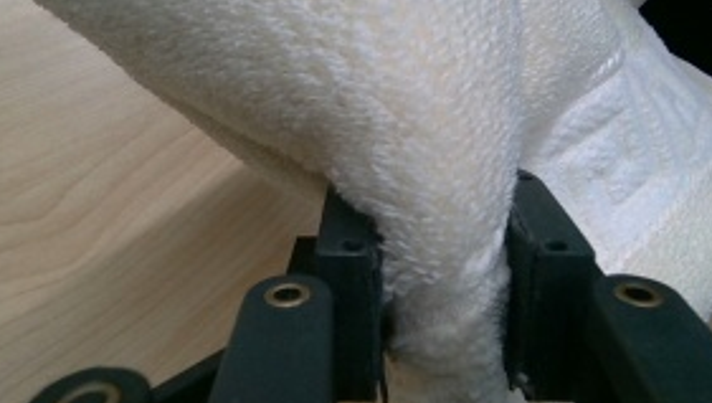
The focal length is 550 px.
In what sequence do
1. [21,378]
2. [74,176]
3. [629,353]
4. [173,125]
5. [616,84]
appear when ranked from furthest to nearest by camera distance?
[173,125], [74,176], [21,378], [616,84], [629,353]

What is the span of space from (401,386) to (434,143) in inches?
1.54

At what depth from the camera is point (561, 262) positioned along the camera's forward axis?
75 mm

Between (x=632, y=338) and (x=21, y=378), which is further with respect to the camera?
(x=21, y=378)

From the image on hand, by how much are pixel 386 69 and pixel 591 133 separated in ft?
0.259

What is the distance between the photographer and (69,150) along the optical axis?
0.792ft

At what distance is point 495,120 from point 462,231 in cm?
1.9

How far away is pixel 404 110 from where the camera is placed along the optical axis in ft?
0.260

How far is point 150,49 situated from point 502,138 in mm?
55

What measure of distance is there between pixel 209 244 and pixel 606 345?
0.186 m

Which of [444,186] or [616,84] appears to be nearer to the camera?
[444,186]

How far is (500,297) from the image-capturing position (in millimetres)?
86

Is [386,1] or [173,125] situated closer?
[386,1]

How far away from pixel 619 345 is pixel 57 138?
247mm

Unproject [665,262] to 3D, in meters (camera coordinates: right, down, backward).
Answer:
(0.076, 0.015, -0.133)

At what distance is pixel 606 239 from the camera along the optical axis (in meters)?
0.128

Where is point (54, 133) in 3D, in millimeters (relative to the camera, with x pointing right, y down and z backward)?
(-133, -30, -245)

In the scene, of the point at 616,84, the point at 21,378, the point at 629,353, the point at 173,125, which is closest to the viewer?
the point at 629,353

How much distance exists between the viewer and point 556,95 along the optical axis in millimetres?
121

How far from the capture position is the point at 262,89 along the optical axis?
7.9 centimetres

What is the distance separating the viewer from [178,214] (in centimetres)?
23.4

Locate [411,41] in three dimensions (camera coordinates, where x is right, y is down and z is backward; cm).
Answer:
(0.8, -2.3, -7.9)

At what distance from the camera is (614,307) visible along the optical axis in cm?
6.7
